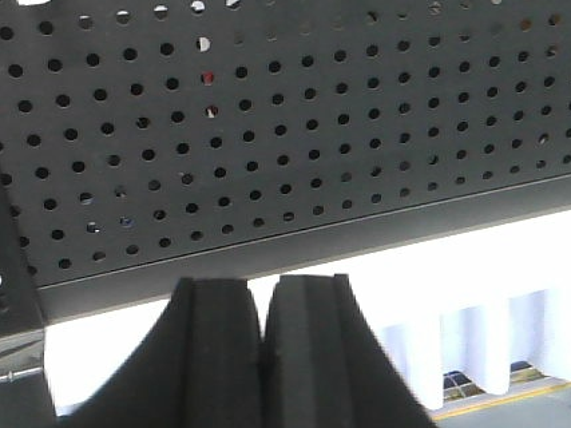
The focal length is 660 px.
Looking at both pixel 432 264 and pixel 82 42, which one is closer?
pixel 82 42

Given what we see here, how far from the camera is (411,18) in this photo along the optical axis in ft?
1.00

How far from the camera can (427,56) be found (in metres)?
0.32

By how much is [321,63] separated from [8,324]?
7.62 inches

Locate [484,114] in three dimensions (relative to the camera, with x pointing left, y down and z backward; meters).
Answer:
(-0.102, -0.051, -0.337)

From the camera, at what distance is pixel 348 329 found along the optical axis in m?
0.10

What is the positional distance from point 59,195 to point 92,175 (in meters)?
0.02

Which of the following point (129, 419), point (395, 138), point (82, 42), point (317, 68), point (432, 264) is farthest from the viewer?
point (432, 264)

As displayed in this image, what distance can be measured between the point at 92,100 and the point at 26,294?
0.10 m

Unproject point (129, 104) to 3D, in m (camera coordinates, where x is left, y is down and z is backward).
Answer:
(0.070, -0.049, -0.289)

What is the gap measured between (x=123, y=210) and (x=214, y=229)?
0.150 feet

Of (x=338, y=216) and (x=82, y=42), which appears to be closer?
(x=82, y=42)

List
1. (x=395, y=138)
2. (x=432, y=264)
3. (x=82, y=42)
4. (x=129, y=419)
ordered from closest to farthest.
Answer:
(x=129, y=419) → (x=82, y=42) → (x=395, y=138) → (x=432, y=264)

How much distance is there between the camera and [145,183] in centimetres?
30.7

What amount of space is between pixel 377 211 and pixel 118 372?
0.27 metres

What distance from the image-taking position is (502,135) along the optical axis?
0.35 metres

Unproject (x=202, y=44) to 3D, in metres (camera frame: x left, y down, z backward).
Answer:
(0.037, -0.076, -0.288)

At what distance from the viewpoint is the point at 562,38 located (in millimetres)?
329

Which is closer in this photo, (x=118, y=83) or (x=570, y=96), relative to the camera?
(x=118, y=83)

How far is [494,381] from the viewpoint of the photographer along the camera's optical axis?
1140 mm

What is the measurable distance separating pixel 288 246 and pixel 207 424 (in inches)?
10.48

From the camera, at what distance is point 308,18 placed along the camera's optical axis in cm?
29.1

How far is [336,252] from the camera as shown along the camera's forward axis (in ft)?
1.16
